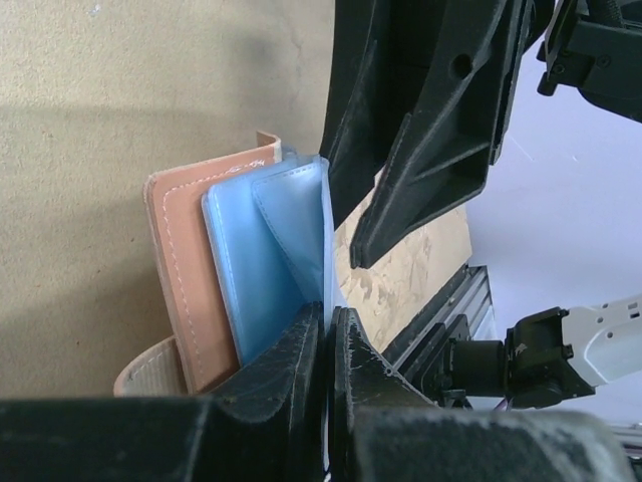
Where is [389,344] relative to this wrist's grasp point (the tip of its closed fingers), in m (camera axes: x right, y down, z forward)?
(0.060, 0.071, 0.247)

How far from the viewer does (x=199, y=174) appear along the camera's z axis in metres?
0.113

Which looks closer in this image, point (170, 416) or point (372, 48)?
point (170, 416)

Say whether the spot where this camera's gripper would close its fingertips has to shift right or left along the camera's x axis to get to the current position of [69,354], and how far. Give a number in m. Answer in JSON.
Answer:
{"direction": "left", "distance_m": 0.094}

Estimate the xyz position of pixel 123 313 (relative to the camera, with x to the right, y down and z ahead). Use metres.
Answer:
(-0.080, 0.030, 0.182)

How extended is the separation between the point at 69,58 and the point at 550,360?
434mm

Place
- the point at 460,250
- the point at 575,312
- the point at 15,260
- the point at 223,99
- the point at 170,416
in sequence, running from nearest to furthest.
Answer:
the point at 170,416
the point at 15,260
the point at 223,99
the point at 575,312
the point at 460,250

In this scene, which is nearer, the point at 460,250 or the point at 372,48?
the point at 372,48

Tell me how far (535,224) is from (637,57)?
1.744ft

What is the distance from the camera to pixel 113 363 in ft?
0.575

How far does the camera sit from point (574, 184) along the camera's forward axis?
2.126 feet

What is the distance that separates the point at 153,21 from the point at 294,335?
0.588 feet

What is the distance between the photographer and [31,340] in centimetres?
15.3

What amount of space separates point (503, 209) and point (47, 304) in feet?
2.264

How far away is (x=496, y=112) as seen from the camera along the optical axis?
6.98 inches

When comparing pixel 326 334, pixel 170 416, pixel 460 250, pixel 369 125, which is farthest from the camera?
pixel 460 250

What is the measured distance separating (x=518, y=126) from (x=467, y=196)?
0.565 m

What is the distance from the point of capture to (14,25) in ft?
0.527

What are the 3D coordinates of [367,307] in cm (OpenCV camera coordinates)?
(4.0, 5.6, 36.5)

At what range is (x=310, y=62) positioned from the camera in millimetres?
330

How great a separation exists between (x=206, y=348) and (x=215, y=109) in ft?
0.529

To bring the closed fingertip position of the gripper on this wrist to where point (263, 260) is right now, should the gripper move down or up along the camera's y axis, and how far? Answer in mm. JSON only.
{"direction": "up", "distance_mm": 20}

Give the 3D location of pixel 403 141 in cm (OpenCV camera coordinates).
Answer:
(3.1, -3.8, 16.1)

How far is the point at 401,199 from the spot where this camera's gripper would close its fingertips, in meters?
0.054

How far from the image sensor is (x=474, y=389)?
460 mm

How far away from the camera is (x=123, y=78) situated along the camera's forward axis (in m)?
0.195

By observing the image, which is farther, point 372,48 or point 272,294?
point 372,48
